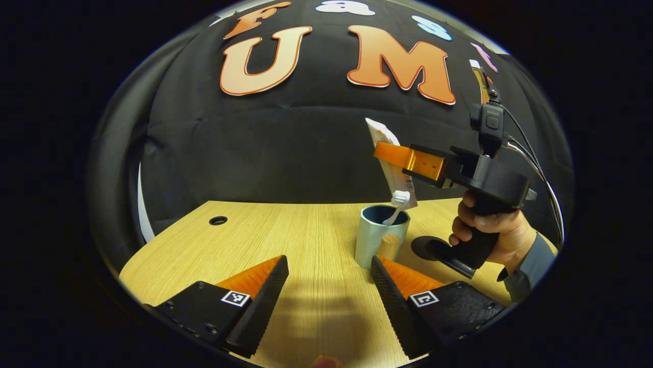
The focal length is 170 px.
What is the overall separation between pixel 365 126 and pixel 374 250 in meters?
0.361

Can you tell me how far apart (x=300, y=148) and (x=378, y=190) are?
281mm

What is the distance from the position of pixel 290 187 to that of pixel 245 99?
349 millimetres

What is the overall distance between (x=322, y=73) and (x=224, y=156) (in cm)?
42.2

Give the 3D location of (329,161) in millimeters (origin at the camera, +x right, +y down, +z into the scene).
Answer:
(10, -82, 462)

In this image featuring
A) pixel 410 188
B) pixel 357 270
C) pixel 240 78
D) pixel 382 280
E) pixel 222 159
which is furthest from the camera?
pixel 222 159

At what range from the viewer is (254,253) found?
0.273m

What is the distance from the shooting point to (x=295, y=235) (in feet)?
1.133

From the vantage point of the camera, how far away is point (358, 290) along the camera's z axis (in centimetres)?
19.2

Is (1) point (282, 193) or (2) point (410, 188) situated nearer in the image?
(2) point (410, 188)

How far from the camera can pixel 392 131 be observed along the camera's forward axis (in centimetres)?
42.2

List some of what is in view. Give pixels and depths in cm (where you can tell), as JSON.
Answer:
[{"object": "dark round coaster", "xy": [427, 247]}, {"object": "pale blue cup", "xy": [375, 239], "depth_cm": 21.6}, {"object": "white toothbrush", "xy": [399, 200], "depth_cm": 16.7}, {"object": "white toothpaste tube", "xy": [381, 135]}, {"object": "wooden desk", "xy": [306, 239], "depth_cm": 33.0}]

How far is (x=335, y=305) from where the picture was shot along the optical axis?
0.165m

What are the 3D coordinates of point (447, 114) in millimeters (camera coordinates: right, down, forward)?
(411, -278, 385)

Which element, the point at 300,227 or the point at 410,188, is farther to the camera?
the point at 300,227

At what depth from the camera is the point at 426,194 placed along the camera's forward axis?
51.8cm

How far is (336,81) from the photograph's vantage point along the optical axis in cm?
36.1

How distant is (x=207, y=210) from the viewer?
449mm
